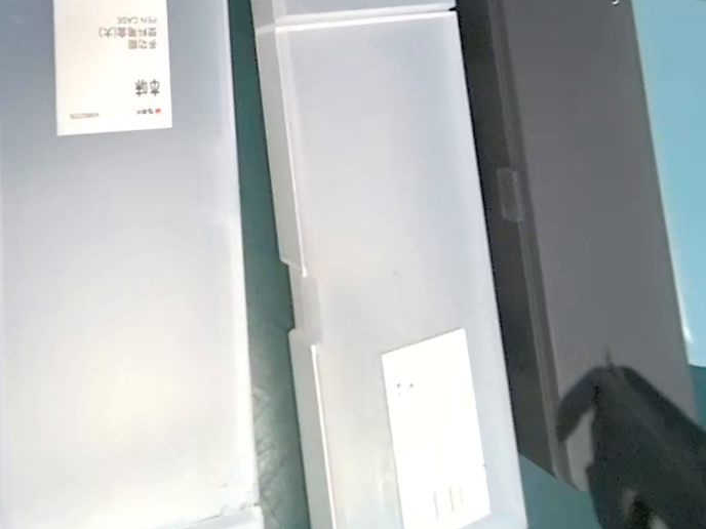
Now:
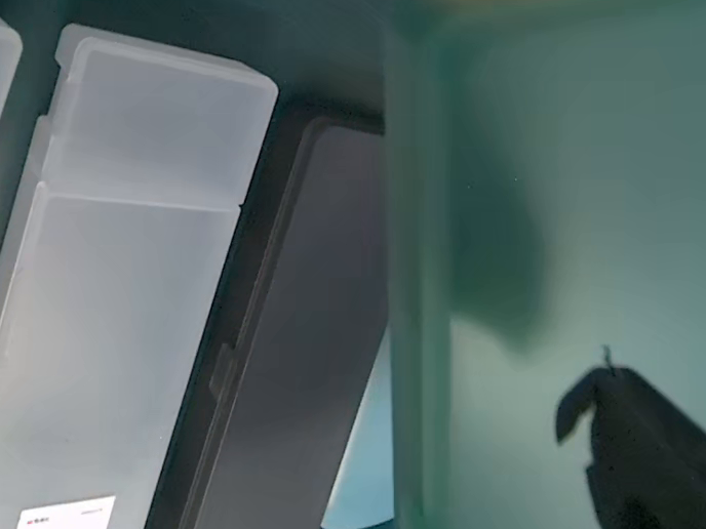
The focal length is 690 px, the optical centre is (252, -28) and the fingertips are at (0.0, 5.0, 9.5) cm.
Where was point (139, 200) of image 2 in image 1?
[364, 19]
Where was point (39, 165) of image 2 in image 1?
[268, 20]
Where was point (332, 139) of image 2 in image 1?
out of view
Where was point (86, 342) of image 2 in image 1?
[373, 170]
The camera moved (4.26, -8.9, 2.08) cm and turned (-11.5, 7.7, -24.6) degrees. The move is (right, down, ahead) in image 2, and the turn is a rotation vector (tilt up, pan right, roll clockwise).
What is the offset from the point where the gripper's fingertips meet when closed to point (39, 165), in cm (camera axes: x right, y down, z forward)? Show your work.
Match in image 1: (268, 20)
Lens distortion: small
With the camera's turn undone = (268, 20) rotated by (11.5, -7.7, 24.6) degrees = (185, -133)
Disparity in y = -133 - 165 = -298 px
Pixels from centre = -133 - (-28) = -105 px
Depth = (focal length * move down - pixels from centre * move ahead) / disparity = (690 * (-8.9) - (-105) * 2.08) / (-298) = (-6141 - (-218.4)) / (-298) = -5922.6 / (-298) = 19.9 cm
Right of the camera ~ -6.1 cm
Down from the camera ~ 5.2 cm
Offset = (right, down, depth) - fingertips = (-6.1, 5.2, 19.9) - (0.0, 5.0, 9.5) = (-6.1, 0.2, 10.4) cm
Would closing now pinch that exact spot? no
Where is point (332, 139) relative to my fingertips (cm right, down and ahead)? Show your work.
Match in image 1: out of view, so can't triangulate
Estimated depth ~ 24.8 cm
Right of the camera ~ 2.9 cm
Down from the camera ~ 5.6 cm
Offset = (right, down, depth) - fingertips = (2.9, 5.6, 24.8) - (0.0, 5.0, 9.5) = (2.9, 0.6, 15.3) cm
Would closing now pinch that exact spot? no
